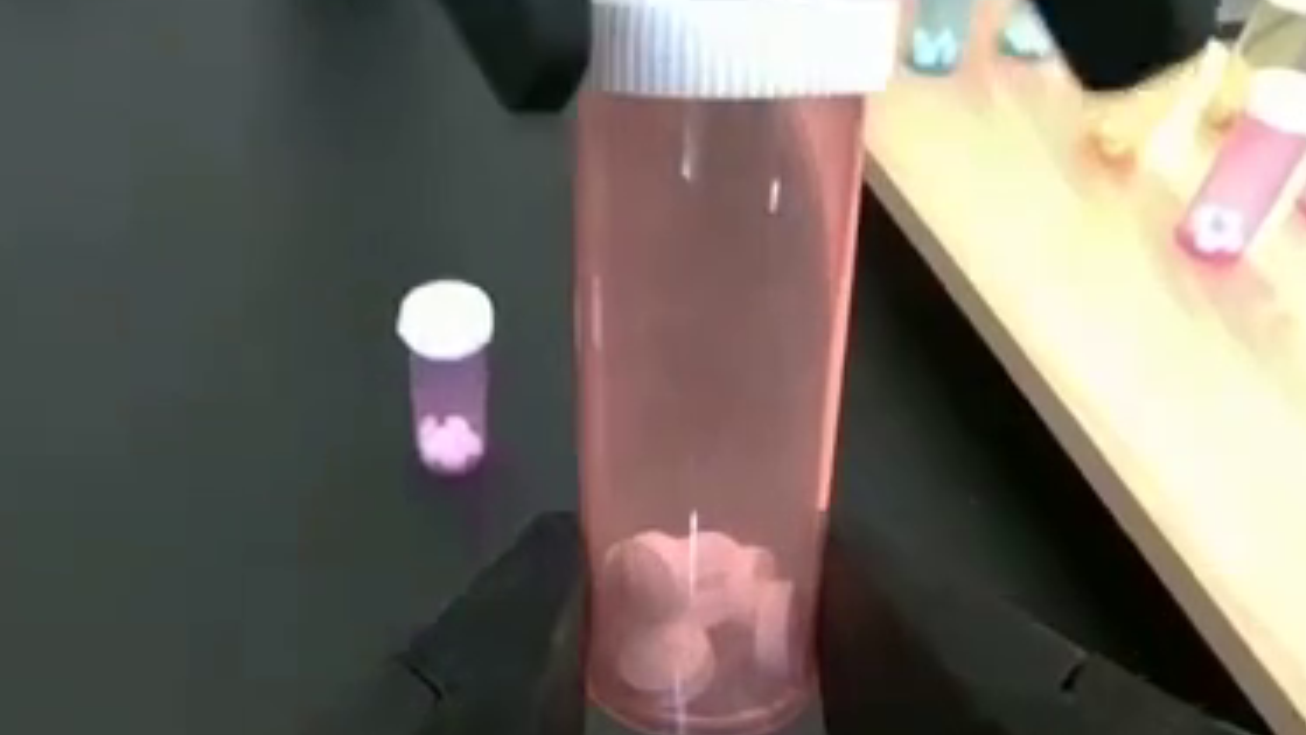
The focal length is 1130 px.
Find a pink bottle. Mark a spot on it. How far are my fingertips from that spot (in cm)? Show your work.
Where the fingertips would meet: pixel (692, 553), depth ≈ 10.9 cm
Pink bottle: pixel (723, 106), depth ≈ 8.3 cm
Forward = object depth - fingertip depth = 8.3 - 10.9 = -2.6 cm
Right of the fingertips ≈ 0.0 cm
Down from the fingertips ≈ -3.7 cm
Total distance = √(forward² + right² + down²) = √((-2.6)² + 0.0² + (-3.7)²) = 4.5 cm
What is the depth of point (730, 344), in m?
0.089
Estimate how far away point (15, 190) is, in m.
0.447
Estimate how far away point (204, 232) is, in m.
0.435
